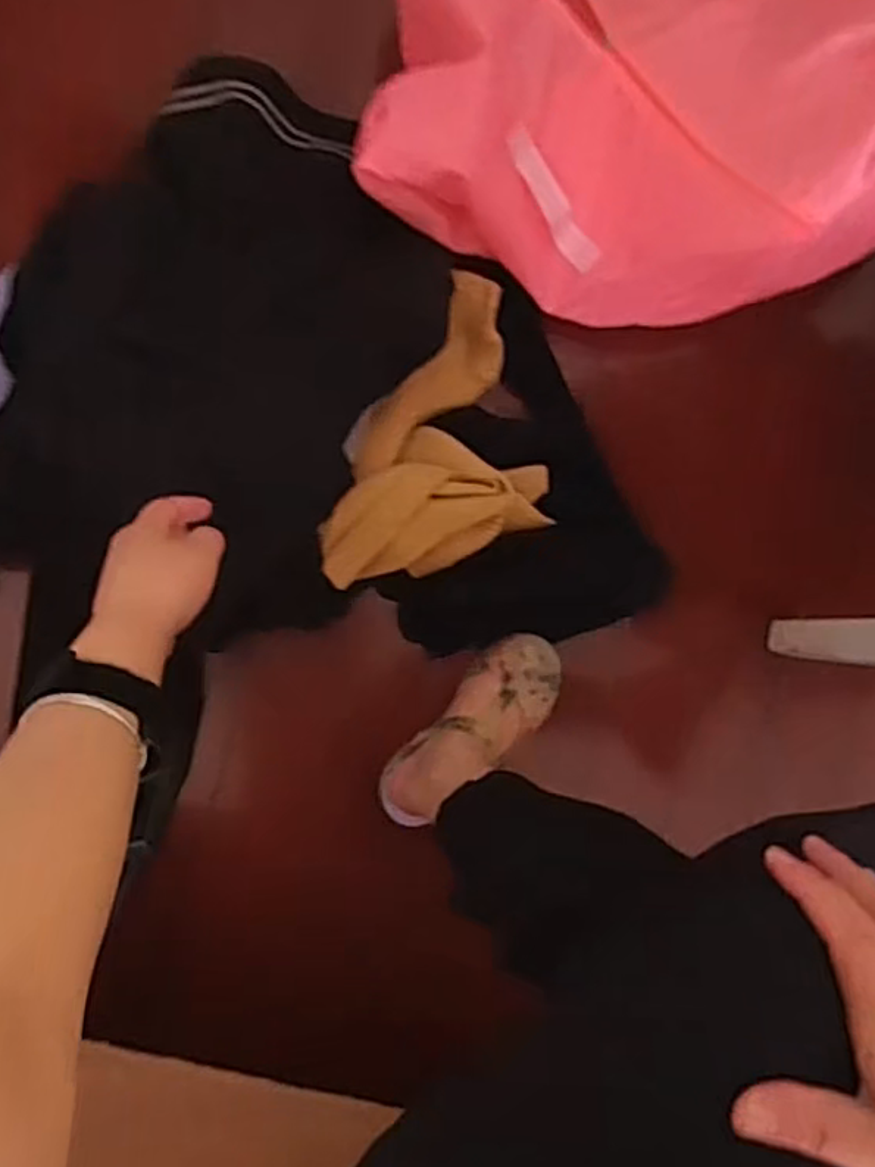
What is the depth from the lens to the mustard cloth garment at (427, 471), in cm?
84.8
